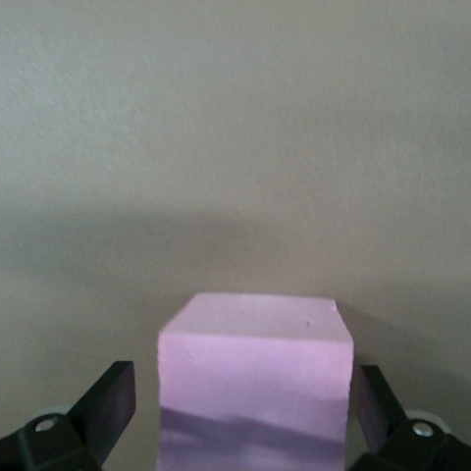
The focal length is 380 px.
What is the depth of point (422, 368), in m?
0.173
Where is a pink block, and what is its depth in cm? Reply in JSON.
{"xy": [255, 367], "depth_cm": 12.5}
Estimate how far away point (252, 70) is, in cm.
16.6
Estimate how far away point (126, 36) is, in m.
0.169
